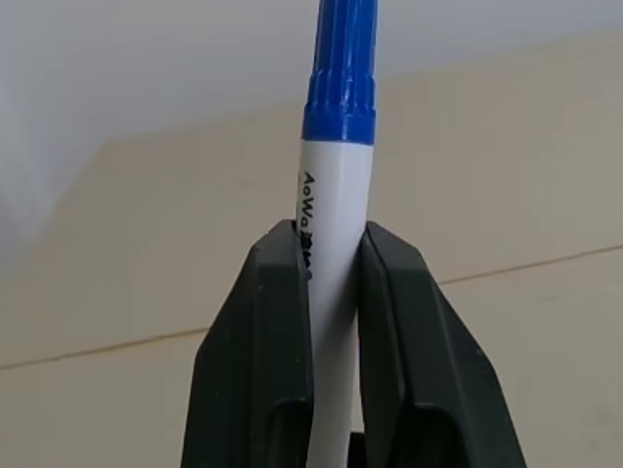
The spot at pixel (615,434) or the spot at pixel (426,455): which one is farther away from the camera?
spot at pixel (615,434)
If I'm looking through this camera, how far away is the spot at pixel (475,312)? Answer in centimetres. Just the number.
41.4
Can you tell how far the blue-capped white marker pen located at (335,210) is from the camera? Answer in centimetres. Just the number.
12.6
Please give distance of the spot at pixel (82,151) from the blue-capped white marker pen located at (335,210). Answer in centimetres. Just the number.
89.4
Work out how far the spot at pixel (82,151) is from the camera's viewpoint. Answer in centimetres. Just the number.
94.0
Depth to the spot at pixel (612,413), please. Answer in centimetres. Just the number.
32.5
